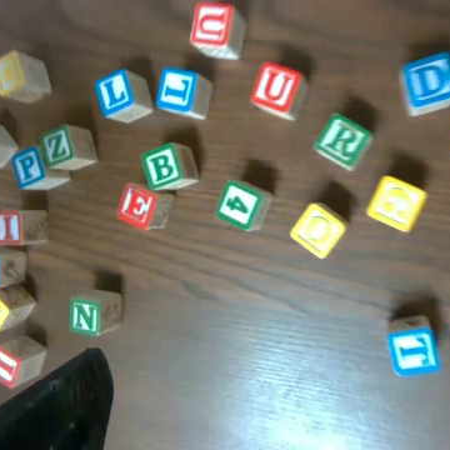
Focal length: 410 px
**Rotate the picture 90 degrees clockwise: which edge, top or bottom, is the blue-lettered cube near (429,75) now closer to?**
Bottom.

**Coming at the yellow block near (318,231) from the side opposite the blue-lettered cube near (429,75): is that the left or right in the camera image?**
Left.

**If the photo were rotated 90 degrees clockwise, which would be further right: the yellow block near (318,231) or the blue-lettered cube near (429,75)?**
The blue-lettered cube.

